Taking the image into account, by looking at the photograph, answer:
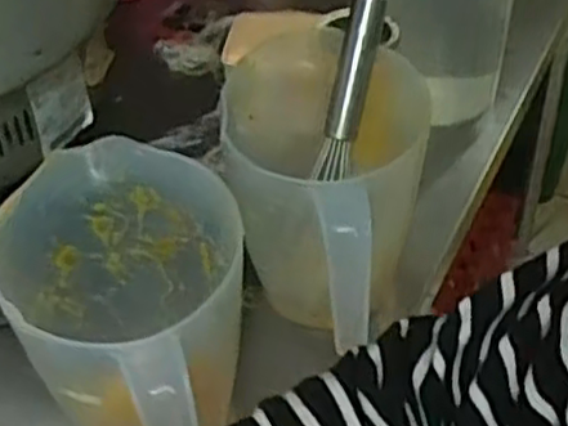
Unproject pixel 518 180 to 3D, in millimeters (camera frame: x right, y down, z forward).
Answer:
(389, -54, 1470)

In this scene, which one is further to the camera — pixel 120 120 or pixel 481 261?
pixel 481 261

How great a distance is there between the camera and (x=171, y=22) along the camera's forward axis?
0.99 m

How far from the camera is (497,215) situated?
151.9cm

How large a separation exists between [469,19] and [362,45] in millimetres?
479

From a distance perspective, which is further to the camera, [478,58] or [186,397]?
[478,58]

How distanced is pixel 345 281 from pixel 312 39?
7.64 inches

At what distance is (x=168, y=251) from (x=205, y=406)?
0.11 meters

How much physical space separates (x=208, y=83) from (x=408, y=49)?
0.30 meters

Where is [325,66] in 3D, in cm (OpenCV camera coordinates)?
(3.1, -11.2, 67.0)

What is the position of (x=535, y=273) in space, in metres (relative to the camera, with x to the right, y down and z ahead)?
(0.101, 0.024, 0.356)

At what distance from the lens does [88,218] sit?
0.58m

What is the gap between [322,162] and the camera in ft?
2.17

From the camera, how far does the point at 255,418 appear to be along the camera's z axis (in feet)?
1.24

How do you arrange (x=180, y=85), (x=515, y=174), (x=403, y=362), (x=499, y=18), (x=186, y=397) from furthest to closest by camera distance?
(x=515, y=174) > (x=499, y=18) > (x=180, y=85) > (x=186, y=397) > (x=403, y=362)

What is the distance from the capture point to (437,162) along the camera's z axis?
2.660 feet

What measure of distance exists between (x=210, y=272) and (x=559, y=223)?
5.100 feet

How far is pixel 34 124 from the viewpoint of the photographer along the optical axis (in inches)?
29.32

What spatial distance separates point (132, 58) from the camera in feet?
3.00

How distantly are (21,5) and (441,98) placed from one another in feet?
1.34

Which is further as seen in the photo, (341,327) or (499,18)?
(499,18)

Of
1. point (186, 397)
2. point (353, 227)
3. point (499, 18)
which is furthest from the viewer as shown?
point (499, 18)

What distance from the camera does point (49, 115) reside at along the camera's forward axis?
2.460 ft
